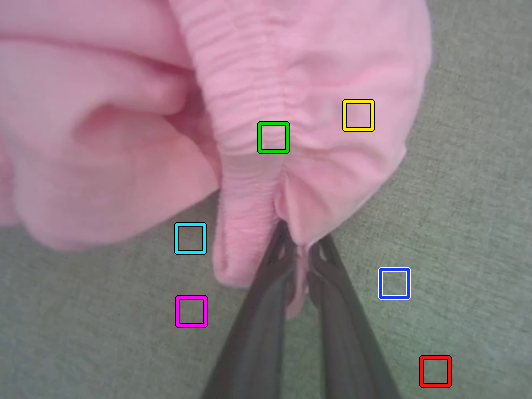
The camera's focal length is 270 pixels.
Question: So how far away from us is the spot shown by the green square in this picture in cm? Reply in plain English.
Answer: About 6.7 centimetres from the camera.

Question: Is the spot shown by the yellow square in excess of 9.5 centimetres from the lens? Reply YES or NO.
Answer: NO.

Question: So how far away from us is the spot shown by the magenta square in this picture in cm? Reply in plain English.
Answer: Close to 10.5 centimetres.

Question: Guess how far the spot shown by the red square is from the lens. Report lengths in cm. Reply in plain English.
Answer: Maybe 8.6 centimetres.

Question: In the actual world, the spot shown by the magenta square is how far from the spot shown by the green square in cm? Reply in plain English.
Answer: I'd say 7.5 centimetres.

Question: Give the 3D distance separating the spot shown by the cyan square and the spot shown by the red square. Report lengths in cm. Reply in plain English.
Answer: About 9.8 centimetres.

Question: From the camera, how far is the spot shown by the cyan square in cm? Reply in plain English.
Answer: I'd say 10.8 centimetres.

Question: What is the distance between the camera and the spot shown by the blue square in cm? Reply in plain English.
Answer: It's roughly 9.2 centimetres from the lens.

